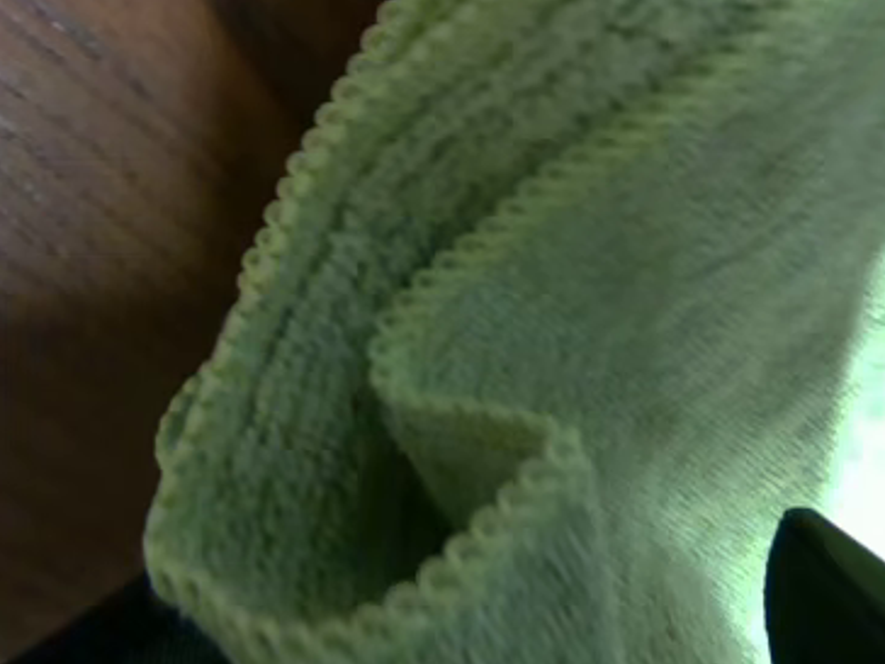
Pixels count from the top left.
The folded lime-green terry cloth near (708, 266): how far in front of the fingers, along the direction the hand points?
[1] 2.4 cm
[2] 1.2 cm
2

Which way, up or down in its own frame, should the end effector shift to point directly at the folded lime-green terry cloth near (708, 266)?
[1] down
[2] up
2

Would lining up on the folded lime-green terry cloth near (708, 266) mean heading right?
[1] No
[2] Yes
2

